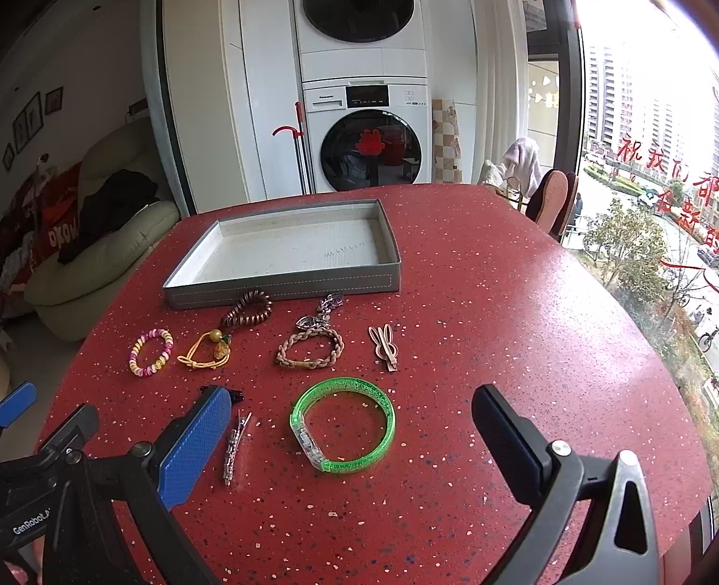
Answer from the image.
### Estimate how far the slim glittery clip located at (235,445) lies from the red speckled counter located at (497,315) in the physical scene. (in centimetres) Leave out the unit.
26.9

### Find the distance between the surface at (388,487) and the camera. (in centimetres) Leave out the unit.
15.2

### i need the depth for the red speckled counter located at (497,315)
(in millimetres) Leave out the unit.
273

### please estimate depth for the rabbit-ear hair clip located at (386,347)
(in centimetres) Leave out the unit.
24.5

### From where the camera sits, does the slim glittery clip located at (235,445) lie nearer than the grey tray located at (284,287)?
Yes.

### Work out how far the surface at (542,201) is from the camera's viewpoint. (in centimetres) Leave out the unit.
73.4

